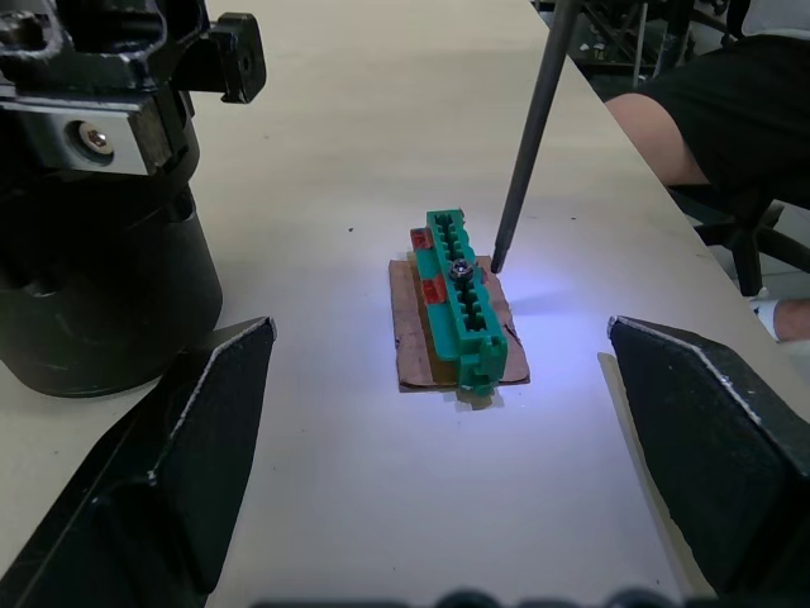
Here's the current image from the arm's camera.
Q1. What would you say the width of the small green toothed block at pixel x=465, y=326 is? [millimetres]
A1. 13 millimetres

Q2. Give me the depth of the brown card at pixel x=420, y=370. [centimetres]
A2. 10.6 centimetres

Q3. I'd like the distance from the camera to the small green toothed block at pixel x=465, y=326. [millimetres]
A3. 100 millimetres

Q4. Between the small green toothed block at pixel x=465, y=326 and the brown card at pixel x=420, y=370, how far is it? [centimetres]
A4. 1.4 centimetres

